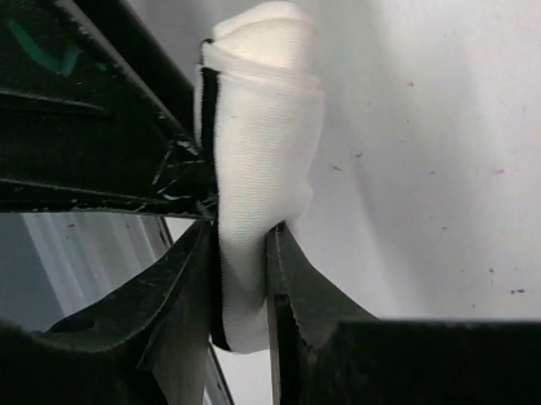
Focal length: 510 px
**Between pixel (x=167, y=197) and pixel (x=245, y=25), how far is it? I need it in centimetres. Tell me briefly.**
My estimate is 4.7cm.

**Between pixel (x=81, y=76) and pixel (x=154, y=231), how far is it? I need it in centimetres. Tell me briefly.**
My estimate is 20.7cm.

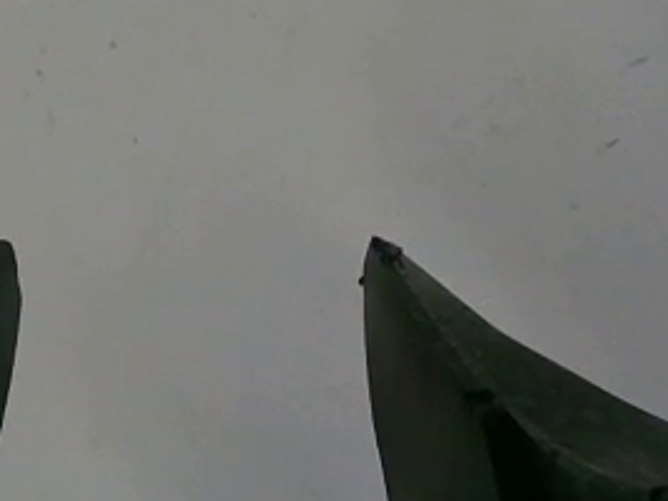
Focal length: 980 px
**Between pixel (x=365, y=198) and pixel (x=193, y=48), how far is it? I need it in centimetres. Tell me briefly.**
My estimate is 9.5cm.

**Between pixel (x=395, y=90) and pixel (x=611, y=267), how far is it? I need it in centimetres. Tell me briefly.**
My estimate is 12.6cm.

